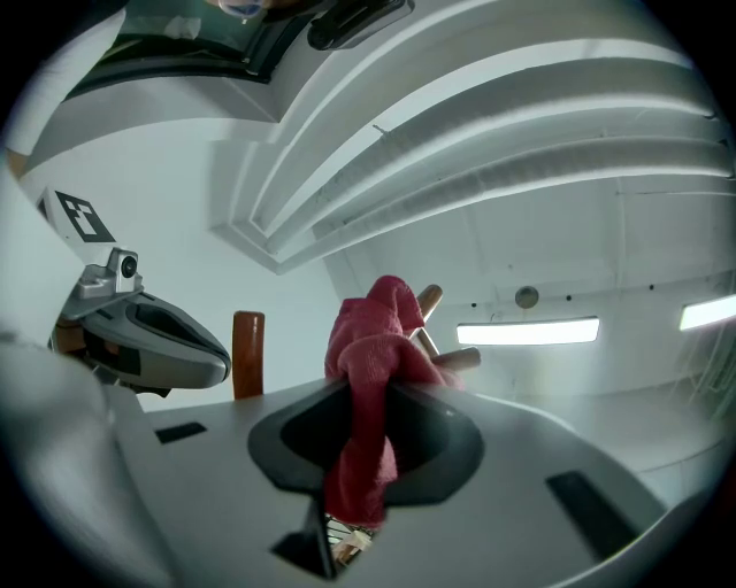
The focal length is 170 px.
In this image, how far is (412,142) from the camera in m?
0.421

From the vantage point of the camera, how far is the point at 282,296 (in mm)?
1312

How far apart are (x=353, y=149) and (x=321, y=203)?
28.3cm

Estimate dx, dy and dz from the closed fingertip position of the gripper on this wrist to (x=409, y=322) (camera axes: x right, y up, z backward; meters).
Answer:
(0.041, 0.028, -0.026)

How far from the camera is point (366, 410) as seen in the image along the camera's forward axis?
89 millimetres

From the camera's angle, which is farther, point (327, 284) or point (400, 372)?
point (327, 284)

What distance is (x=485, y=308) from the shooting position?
4.970ft

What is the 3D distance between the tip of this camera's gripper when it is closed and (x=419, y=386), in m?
0.041

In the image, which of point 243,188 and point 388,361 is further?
point 243,188

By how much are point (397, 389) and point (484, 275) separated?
5.703 ft

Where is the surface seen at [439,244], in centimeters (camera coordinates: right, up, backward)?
(72.0, 45.2, -160.0)

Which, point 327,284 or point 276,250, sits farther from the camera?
point 327,284

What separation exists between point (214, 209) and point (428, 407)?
1.323m

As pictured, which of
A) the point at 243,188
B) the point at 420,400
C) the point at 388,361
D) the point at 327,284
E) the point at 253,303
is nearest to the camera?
the point at 420,400

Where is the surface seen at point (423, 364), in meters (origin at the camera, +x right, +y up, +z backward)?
(0.035, -0.046, -0.098)

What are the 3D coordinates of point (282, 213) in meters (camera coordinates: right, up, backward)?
(-0.550, 0.503, -1.014)

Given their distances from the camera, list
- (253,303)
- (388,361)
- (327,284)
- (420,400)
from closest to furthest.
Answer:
(420,400), (388,361), (253,303), (327,284)

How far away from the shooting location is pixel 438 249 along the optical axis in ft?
5.343

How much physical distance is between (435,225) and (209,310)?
1.964m

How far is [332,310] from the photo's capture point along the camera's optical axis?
5.517ft

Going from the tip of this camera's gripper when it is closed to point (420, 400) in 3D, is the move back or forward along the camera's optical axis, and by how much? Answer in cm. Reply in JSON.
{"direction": "back", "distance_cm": 3.6}

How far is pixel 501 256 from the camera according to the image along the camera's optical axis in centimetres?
127.8

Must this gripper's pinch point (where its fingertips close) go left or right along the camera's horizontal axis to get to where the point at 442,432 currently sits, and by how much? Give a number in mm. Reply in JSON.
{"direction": "right", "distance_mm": 38}

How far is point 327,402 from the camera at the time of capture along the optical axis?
0.074m

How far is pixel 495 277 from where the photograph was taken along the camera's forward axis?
1.377 meters

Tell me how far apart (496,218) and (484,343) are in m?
1.045

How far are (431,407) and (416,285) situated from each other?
1.957m
